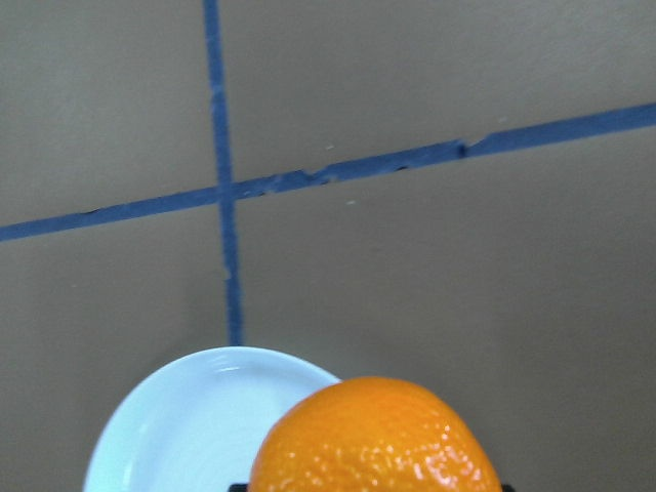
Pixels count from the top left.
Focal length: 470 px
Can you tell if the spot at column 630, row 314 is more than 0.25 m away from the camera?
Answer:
No.
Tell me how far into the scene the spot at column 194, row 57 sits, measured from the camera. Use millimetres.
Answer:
281 mm or so.
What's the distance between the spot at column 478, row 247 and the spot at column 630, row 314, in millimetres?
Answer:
Roughly 67 mm in a straight line.
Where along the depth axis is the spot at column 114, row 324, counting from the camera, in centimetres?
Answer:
It's about 28.0 cm away.
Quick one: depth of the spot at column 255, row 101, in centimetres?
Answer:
About 26.4 cm from the camera.
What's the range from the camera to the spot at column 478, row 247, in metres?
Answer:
Close to 0.218 m.
